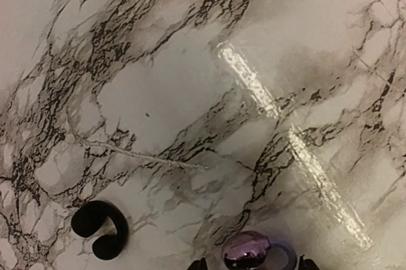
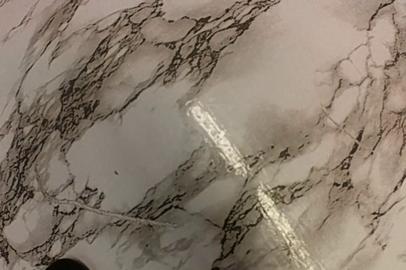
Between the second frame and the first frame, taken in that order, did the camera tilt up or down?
down
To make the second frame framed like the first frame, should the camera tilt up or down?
down
